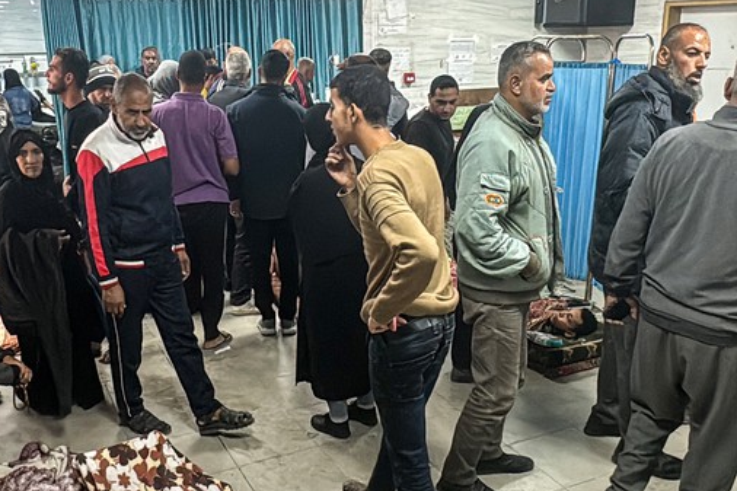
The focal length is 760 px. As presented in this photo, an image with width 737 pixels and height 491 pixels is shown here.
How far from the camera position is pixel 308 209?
305cm

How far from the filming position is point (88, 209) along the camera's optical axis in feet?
10.1

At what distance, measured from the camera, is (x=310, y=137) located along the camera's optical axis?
14.9ft

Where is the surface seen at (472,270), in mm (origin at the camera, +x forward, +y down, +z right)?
(2657, 90, 372)

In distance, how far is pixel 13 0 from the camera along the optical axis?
11575 mm

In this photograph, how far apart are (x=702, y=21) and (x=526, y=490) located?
207 inches

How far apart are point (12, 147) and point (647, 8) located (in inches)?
226

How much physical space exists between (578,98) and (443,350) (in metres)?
3.23

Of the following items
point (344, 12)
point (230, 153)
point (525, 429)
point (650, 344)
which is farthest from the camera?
point (344, 12)

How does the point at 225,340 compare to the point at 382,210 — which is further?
the point at 225,340

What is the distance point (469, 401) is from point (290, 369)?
166cm

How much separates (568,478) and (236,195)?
7.99 feet

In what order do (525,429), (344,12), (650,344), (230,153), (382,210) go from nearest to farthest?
(382,210)
(650,344)
(525,429)
(230,153)
(344,12)

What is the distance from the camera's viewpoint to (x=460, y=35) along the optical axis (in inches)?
292

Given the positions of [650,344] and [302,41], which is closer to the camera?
[650,344]

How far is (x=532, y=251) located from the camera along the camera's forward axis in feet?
8.52

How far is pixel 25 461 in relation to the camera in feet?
9.61

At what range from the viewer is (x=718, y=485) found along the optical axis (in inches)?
92.9

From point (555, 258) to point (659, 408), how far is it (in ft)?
2.25

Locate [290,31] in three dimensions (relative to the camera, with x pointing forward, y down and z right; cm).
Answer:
(1203, -330, -118)

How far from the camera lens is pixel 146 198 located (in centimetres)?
315

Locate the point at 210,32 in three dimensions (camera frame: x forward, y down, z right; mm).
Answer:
(12042, -3255, -2408)

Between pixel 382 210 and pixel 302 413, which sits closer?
pixel 382 210
